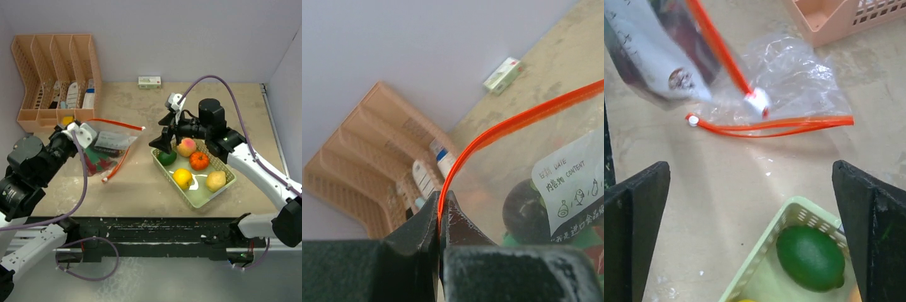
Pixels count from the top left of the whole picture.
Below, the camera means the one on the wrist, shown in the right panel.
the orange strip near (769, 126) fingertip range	26cm
